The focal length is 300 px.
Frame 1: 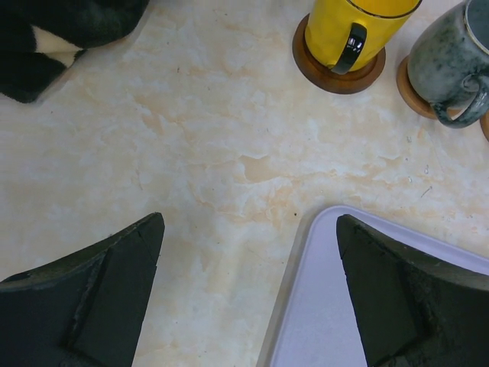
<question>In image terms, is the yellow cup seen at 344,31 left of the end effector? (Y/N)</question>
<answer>N</answer>
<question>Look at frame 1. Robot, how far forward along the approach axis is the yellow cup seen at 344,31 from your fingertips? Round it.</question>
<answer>about 20 cm</answer>
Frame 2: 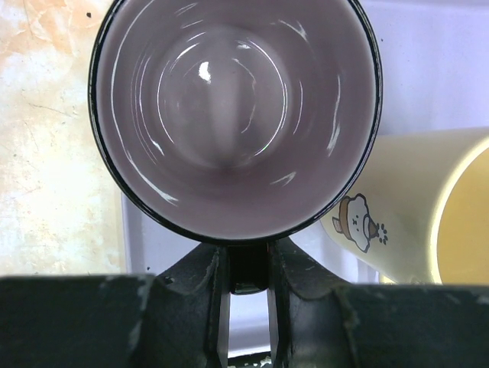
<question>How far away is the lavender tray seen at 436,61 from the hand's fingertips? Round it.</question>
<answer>about 17 cm</answer>
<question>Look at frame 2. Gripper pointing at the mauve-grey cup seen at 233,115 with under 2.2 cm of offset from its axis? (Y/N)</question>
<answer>N</answer>
